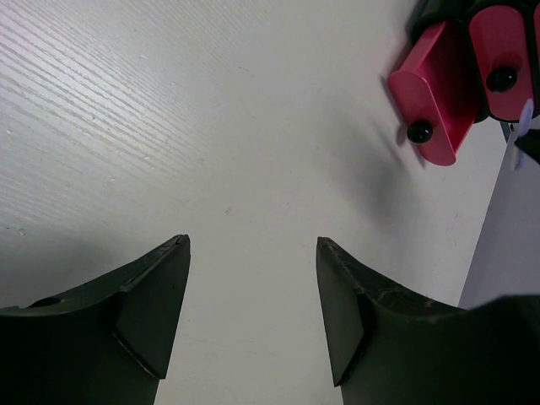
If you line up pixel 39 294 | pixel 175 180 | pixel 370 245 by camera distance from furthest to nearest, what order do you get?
pixel 370 245 > pixel 175 180 > pixel 39 294

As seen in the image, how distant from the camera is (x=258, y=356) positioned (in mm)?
329

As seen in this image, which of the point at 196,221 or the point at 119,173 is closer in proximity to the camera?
the point at 119,173

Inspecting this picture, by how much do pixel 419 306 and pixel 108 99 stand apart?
21.0 cm

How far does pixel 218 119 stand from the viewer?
26.1 centimetres

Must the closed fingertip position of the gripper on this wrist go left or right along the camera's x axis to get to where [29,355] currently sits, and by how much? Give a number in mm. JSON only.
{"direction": "left", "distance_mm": 34}

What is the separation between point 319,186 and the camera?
1.148ft

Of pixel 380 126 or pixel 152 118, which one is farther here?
pixel 380 126

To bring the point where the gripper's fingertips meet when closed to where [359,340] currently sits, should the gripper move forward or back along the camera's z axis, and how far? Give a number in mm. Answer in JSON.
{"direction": "back", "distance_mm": 71}

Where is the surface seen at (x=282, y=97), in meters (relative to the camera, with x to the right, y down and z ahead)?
(0.017, -0.098, 0.299)

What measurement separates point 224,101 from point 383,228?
29.1 cm

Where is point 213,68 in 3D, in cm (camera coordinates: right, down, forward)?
(-3.8, -10.4, 25.1)

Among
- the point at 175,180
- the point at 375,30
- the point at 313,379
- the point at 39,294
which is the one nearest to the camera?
the point at 39,294

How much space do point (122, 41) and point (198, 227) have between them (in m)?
0.139

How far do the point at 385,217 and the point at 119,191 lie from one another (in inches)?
13.67

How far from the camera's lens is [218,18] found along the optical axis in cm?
24.8

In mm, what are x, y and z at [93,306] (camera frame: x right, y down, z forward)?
(-36, 21, 70)

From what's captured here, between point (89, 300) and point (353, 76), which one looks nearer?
point (89, 300)

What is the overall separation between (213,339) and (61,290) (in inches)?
5.30

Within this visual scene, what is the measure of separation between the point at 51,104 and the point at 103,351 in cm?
17.1

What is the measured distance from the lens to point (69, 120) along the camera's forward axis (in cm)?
19.6

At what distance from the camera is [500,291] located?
2.304ft

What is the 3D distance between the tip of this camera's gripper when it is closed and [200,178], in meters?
0.123

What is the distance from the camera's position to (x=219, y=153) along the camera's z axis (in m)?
0.266

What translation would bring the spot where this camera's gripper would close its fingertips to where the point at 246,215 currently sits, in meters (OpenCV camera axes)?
(-0.010, -0.008, 0.144)

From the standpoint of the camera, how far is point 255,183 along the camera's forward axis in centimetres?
29.4

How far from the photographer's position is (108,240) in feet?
0.724
